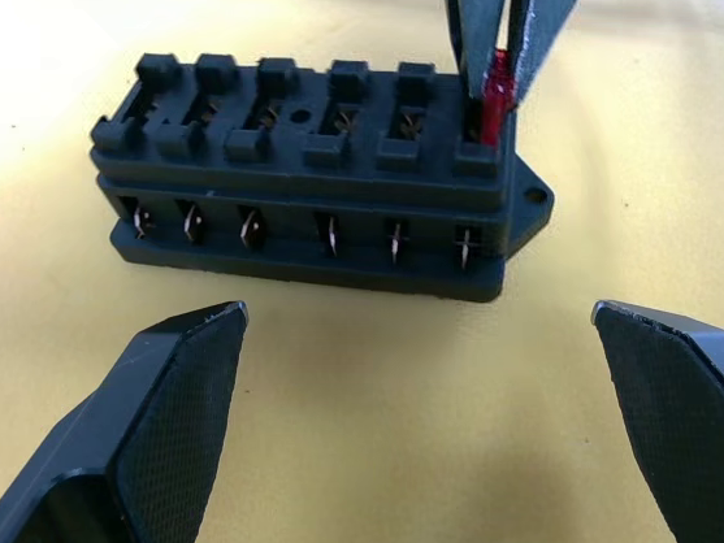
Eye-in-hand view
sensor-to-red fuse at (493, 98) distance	100 mm
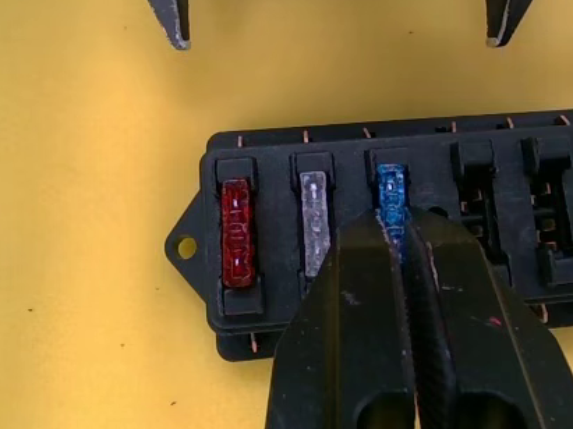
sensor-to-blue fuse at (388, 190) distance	110 mm
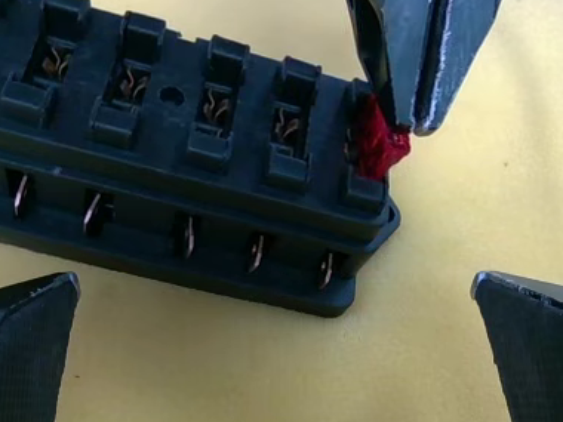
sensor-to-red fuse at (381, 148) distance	115 mm
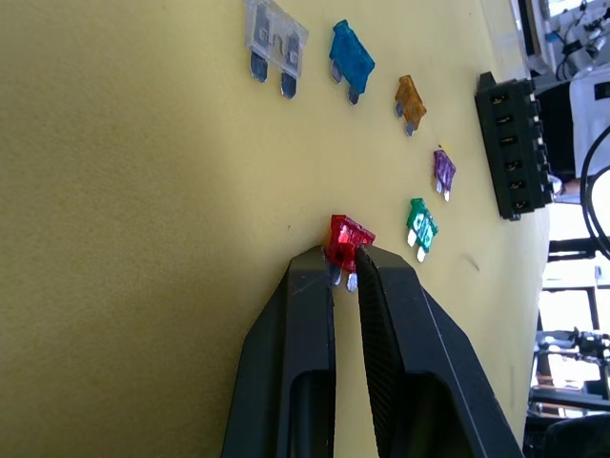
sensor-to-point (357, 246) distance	103 mm
